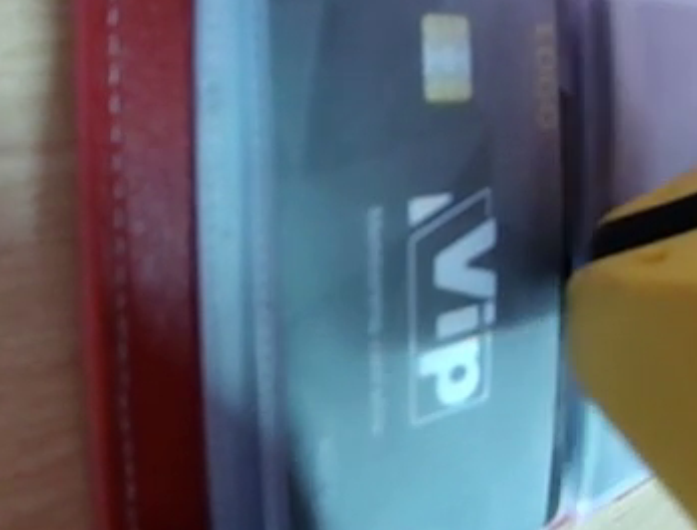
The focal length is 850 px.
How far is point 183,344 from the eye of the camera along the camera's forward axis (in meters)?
0.092

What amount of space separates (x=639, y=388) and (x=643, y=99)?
0.058 meters

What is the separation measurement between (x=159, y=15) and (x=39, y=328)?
0.119 ft

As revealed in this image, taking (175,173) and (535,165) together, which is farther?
(535,165)

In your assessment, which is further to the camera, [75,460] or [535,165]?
[535,165]

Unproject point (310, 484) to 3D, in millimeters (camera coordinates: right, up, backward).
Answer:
(-4, -27, -103)

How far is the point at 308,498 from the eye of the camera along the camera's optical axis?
10.3 cm

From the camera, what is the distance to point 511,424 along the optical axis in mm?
124

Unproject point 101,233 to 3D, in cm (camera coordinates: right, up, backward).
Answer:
(-2.6, 0.3, -8.6)

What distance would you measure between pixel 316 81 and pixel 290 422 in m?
0.040

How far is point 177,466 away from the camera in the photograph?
0.094 meters

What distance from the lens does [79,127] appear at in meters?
0.087

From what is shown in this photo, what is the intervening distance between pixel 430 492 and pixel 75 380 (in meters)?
0.052

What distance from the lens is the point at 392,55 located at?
0.100 meters

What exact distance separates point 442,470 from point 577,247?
4.0 centimetres

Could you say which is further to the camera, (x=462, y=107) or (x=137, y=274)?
(x=462, y=107)

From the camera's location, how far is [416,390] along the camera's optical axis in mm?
111

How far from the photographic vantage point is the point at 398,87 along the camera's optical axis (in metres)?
0.102

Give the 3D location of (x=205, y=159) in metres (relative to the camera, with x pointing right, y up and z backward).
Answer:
(-0.015, 0.011, -0.089)

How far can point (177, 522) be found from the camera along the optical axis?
95mm

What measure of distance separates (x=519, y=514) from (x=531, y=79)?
0.068 metres
